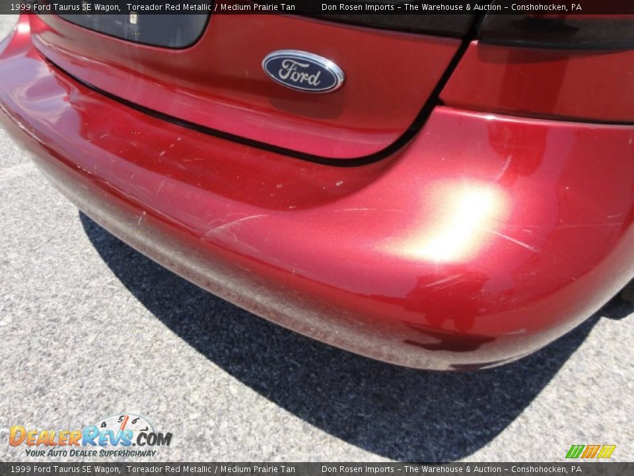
The photo places the blue oval badge at <303, 71> at a depth of 1.21 m.
The object referred to as the blue oval badge at <303, 71> is roughly 0.14 m long.
